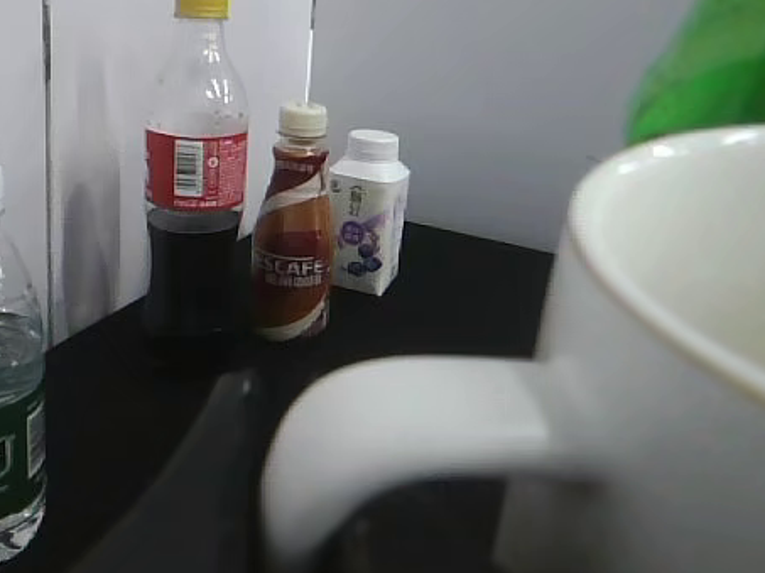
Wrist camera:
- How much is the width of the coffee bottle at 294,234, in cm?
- 5.1 cm
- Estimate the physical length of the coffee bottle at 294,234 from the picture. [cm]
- 16.2 cm
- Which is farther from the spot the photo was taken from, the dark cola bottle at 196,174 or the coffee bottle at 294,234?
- The coffee bottle
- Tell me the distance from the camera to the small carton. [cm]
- 66.0 cm
